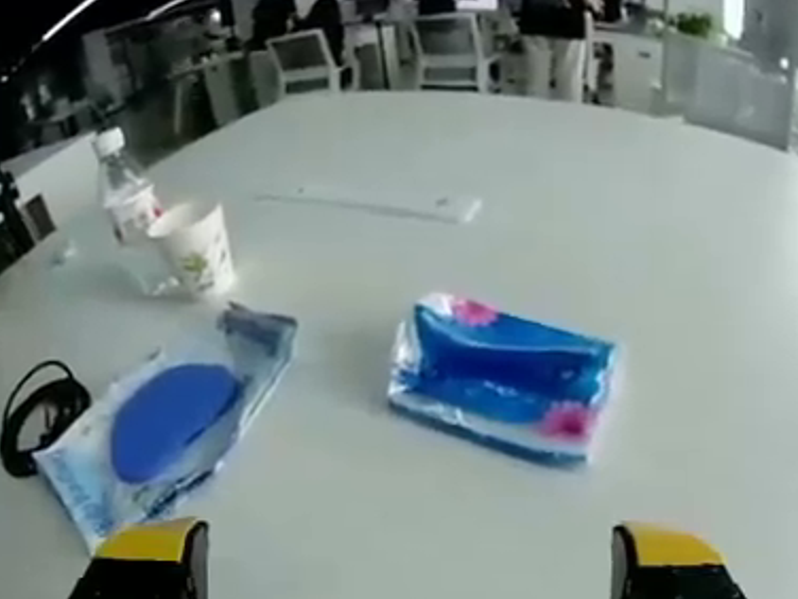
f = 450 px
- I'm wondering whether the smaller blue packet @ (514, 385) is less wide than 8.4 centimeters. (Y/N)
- N.
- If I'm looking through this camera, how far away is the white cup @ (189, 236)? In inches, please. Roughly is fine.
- That's 14 inches.
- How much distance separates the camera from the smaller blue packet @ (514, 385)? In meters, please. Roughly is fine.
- Estimated at 0.27 meters.
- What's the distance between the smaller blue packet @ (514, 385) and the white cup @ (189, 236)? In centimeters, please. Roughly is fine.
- It's about 29 centimeters.
